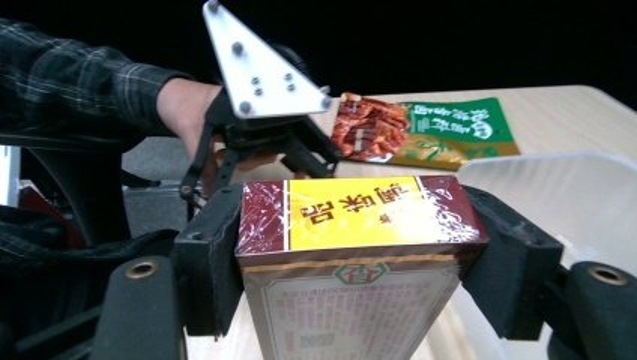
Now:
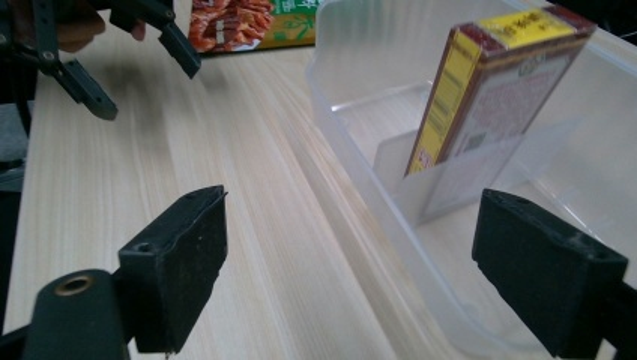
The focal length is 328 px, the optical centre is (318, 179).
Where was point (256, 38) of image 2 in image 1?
[389, 152]
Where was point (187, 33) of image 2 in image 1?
[330, 136]
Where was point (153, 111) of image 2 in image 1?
hidden
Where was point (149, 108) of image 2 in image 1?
hidden
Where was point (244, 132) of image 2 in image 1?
hidden
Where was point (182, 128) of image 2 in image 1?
hidden
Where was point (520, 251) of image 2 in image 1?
on the gripper
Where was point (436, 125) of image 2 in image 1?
hidden
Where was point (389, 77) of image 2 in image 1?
hidden
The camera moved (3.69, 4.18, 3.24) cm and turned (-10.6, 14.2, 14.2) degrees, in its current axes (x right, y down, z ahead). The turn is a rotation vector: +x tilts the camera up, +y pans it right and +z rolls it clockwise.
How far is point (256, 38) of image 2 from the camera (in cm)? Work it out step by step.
In image 1: (389, 152)
Lens distortion: small
With the camera's turn undone = (389, 152) rotated by (10.6, -14.2, -14.2) degrees = (292, 84)
Shift in y = 84 - 38 = 46 px
Pixels from centre = 84 - 179 = -95 px
Depth = (focal length · move down - pixels from centre · move ahead) / shift = (328 · 4.18 - (-95) · 3.24) / 46 = (1371.04 - (-307.8)) / 46 = 1678.84 / 46 = 36.5 cm
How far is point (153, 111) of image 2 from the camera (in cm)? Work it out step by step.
In image 1: hidden, so can't triangulate
Depth by eye ≈ 29.7 cm
